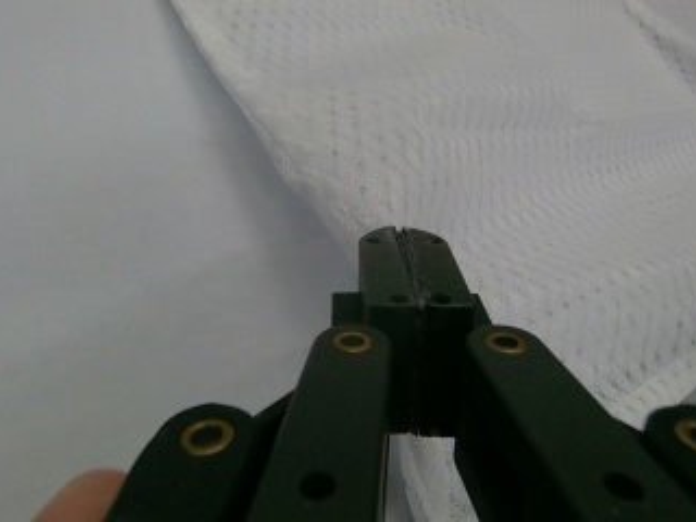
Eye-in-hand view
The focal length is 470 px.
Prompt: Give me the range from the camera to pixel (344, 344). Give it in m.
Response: 0.076 m

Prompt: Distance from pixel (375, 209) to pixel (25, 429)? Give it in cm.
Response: 11.0 cm

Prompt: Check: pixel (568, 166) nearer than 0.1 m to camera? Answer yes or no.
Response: no

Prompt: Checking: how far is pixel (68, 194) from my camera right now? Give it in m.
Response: 0.137 m

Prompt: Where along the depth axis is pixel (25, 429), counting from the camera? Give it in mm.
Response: 107 mm

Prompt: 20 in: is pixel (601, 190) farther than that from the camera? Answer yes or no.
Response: no

